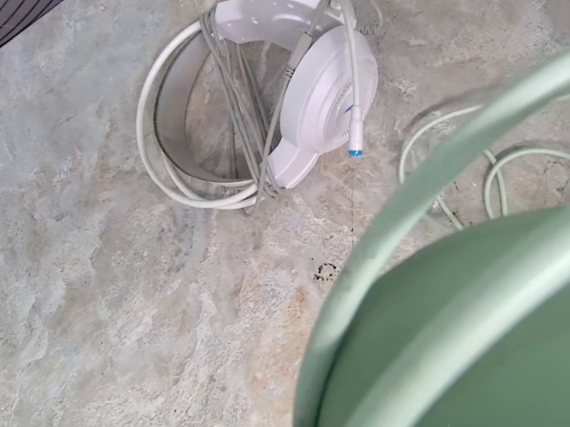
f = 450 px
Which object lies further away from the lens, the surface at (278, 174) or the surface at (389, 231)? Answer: the surface at (278, 174)
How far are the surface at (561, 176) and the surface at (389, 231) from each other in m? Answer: 0.334 metres
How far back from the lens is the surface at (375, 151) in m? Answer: 0.393 metres
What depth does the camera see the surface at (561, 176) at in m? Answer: 0.342 metres
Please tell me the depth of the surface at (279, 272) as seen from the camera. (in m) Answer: 0.399 metres
